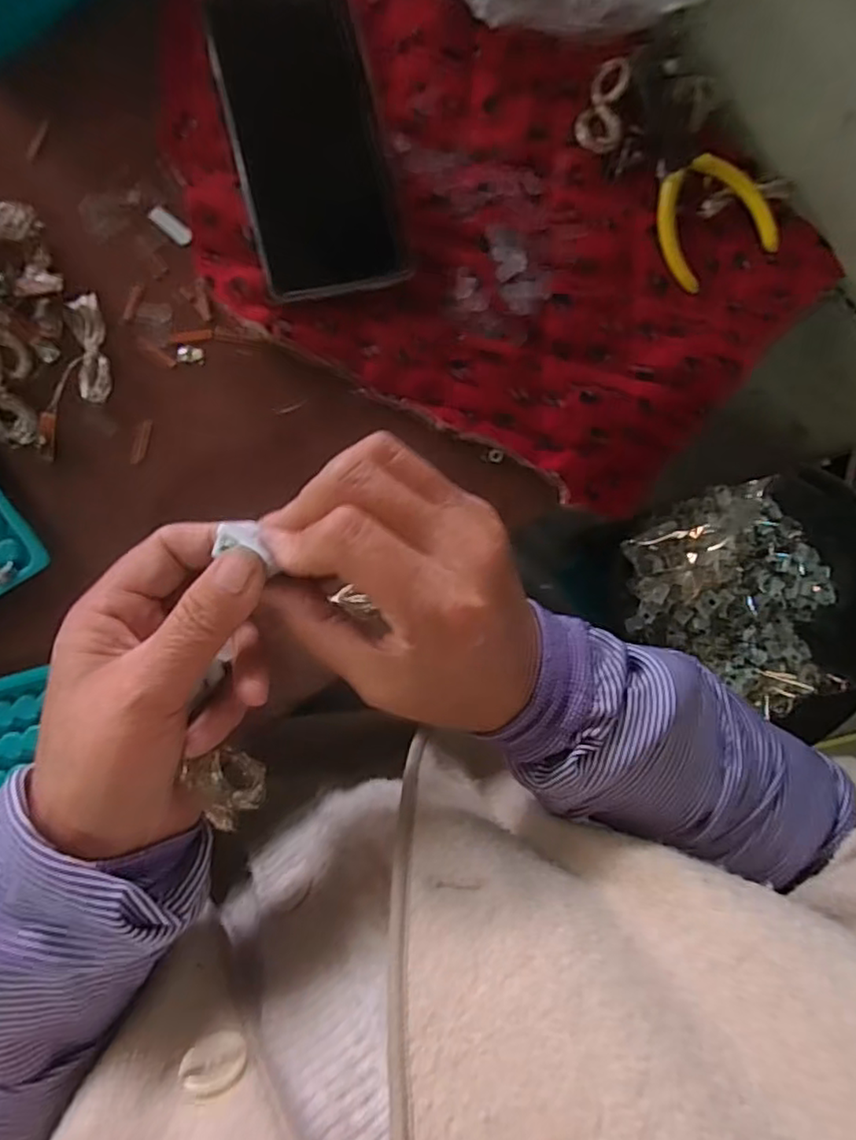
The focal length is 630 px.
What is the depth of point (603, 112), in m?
0.334
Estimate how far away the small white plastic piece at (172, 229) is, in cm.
32.8
